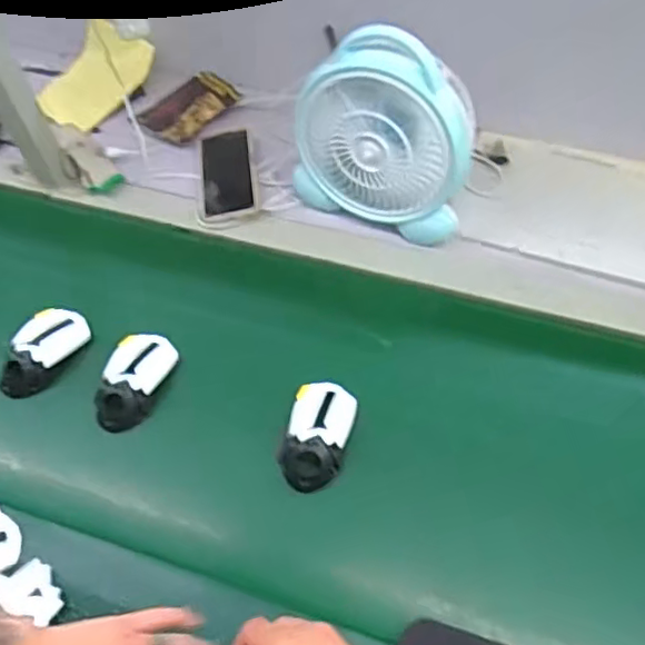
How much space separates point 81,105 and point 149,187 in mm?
188

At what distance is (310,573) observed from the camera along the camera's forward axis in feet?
2.39

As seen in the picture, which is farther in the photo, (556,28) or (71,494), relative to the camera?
(556,28)

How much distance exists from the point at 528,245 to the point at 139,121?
607 mm

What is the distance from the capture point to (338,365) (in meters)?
0.81

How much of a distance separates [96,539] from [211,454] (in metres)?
0.15

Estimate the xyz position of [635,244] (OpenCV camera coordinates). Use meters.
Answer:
(0.412, -0.103, 0.896)

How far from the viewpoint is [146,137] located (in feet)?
3.32

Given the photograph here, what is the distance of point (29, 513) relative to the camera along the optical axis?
2.401 feet

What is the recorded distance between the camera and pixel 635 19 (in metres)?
1.35

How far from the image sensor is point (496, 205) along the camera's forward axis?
37.72 inches

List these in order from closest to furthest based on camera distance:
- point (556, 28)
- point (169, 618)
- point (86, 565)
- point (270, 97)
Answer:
point (169, 618) < point (86, 565) < point (270, 97) < point (556, 28)

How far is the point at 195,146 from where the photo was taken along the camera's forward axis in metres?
1.01

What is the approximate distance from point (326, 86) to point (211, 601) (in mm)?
576

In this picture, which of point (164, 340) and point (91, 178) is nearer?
point (164, 340)

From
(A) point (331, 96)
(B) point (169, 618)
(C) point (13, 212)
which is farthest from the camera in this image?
(C) point (13, 212)

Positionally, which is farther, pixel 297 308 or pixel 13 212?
pixel 13 212

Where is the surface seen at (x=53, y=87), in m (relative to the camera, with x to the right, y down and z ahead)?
(-0.417, -0.365, 1.058)

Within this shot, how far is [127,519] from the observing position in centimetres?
73.5

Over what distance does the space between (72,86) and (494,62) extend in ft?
3.60

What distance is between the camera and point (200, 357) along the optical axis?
2.636 feet

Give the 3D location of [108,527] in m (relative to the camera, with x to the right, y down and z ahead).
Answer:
(-0.229, 0.219, 0.728)

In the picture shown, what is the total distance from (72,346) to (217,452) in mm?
225
